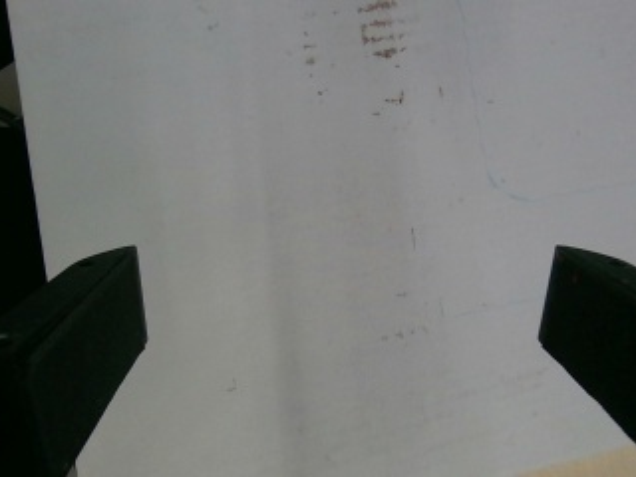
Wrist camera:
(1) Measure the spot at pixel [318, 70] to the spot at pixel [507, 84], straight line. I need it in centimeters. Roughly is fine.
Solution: They're about 14cm apart.
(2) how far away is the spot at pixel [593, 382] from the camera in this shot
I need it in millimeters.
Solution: Maybe 86mm.
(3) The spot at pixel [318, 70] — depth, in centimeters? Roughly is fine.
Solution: Its depth is about 29cm.
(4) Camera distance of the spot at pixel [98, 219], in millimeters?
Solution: Close to 266mm.
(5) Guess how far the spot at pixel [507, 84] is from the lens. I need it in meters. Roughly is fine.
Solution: Somewhere near 0.32m.
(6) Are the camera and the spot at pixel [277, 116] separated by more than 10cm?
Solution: yes
